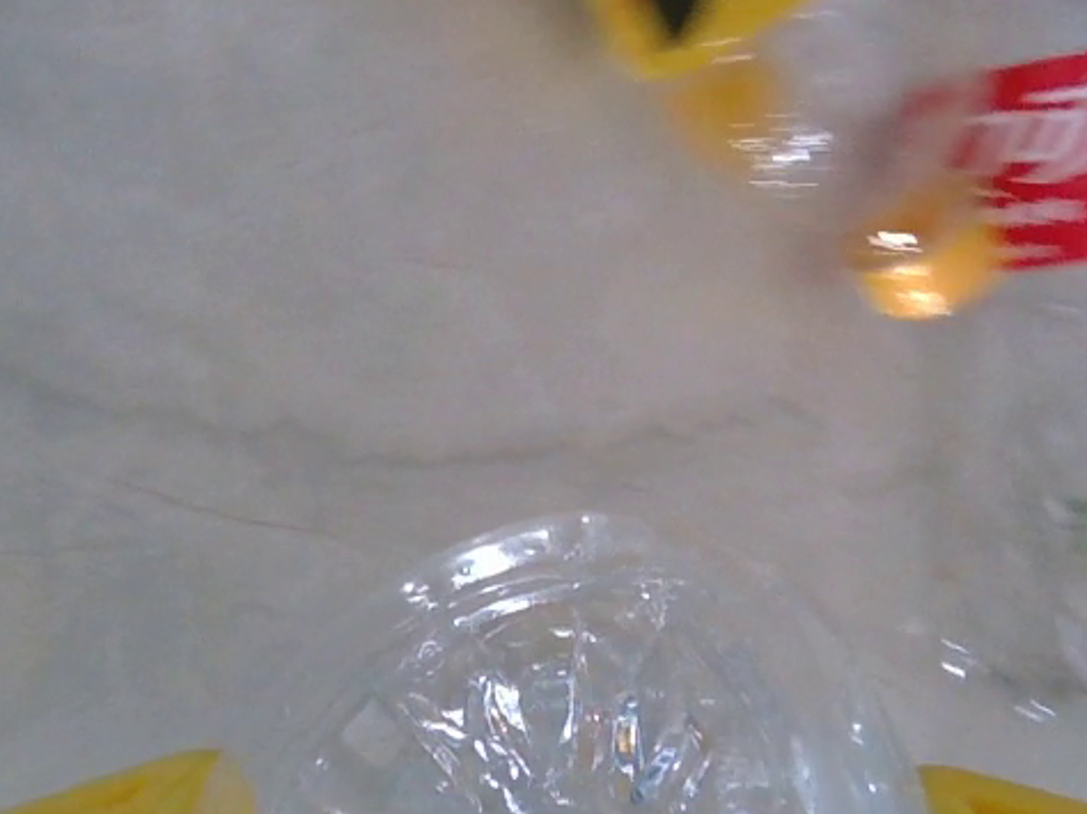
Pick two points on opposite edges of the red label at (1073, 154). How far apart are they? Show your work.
Real size ≈ 4.4 cm
Edges: (1062, 57), (1086, 260)
Apparent size = √((1086 - 1062)² + (260 - 57)²) = 204 px
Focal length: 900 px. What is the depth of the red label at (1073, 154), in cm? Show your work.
Depth = focal length × real size / apparent size = 900 × 4.4 / 204 = 19.4 cm
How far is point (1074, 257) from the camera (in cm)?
20.0
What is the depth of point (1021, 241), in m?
0.203
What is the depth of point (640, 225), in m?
0.198
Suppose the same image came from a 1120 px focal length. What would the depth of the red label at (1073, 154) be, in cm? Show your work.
Depth = focal length × real size / apparent size = 1120 × 4.4 / 204 = 24.2 cm
